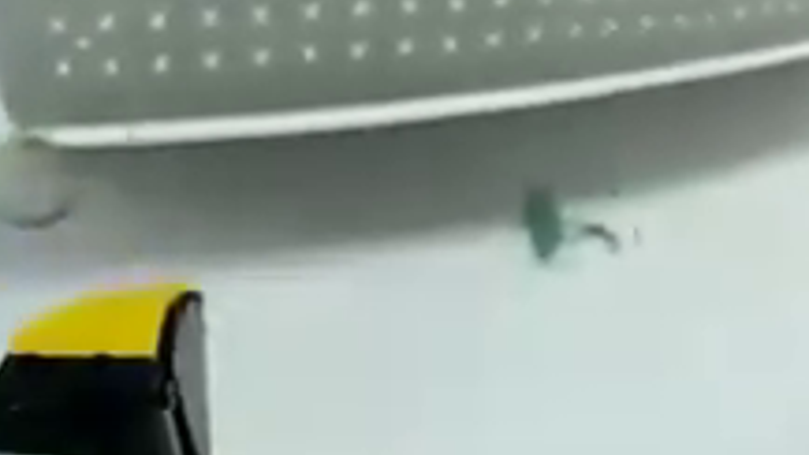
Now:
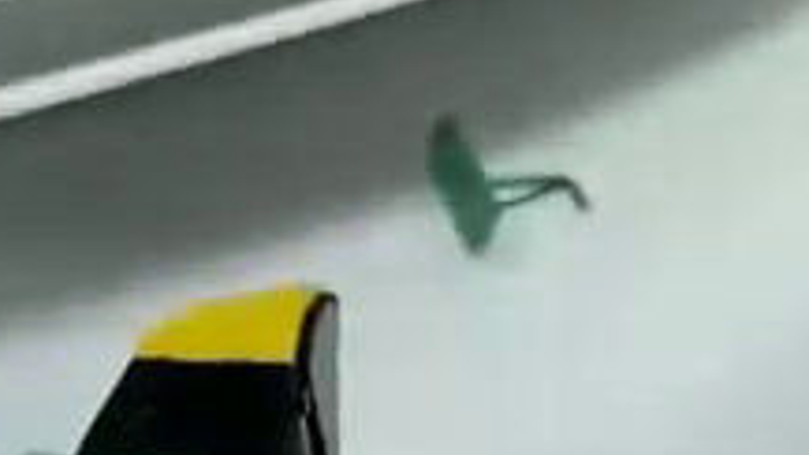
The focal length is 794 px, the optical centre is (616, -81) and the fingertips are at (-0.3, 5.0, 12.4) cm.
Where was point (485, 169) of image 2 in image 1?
[562, 216]
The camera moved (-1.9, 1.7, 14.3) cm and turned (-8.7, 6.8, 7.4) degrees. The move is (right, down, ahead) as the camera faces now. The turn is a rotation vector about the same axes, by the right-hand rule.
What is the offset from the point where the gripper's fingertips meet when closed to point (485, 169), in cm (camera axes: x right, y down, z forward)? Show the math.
Same point in image 1: (562, 216)
Lens distortion: too large to triangulate
Depth ≈ 24.3 cm
Right of the camera ≈ -4.2 cm
Down from the camera ≈ 8.0 cm
Offset = (right, down, depth) - fingertips = (-4.2, 8.0, 24.3) - (-0.3, 5.0, 12.4) = (-3.9, 3.0, 11.9) cm
Between the fingers? no
